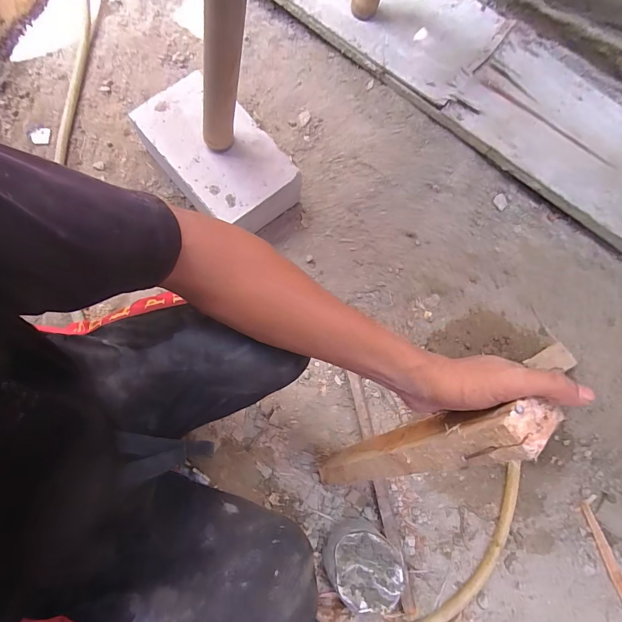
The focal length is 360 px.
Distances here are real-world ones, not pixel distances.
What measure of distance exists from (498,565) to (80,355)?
777mm

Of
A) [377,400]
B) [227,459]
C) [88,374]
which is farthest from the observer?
[377,400]

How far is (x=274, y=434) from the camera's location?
669 mm

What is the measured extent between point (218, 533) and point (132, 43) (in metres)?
1.12

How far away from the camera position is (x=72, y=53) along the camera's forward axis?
89.2 cm

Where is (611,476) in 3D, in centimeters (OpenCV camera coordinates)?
(57.8, 32.4, 71.5)

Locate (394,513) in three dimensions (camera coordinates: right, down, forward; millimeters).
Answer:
(152, 376, 646)

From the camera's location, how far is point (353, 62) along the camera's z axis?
2.943 ft

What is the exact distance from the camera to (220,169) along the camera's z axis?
2.392ft

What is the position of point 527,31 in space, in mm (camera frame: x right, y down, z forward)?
(490, -636, 911)

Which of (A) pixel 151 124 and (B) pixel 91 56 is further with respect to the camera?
(B) pixel 91 56

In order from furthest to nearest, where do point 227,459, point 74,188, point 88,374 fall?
point 227,459 > point 88,374 > point 74,188

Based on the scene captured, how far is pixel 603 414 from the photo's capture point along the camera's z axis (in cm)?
74.9

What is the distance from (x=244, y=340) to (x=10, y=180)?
0.739 ft

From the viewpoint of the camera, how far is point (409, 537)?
0.64 m

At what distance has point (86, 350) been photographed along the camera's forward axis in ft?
1.28

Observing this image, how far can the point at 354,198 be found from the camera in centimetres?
85.4

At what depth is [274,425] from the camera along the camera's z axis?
673mm

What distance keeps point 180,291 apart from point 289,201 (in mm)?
531

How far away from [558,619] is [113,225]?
3.021ft

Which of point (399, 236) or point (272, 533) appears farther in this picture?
point (399, 236)

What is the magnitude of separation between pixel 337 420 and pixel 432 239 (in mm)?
458

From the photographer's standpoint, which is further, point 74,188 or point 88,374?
point 88,374
